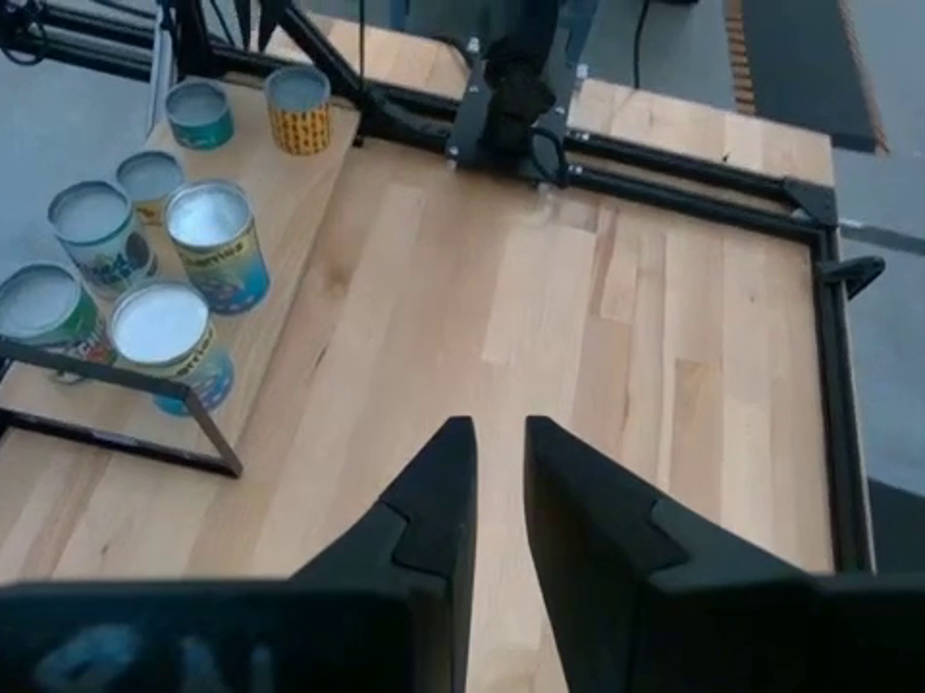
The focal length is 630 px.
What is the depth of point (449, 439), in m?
0.093
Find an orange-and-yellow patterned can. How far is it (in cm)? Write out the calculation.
Pixel: (295, 85)
Edges: (297, 66), (297, 154)
Span in the image = 154 - 66 = 88 px
Physical span: about 8.5 cm
Depth = focal length * physical span / span in the image = 630 * 8.5 / 88 = 60.9 cm
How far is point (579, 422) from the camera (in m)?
0.576
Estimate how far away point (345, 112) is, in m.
0.682
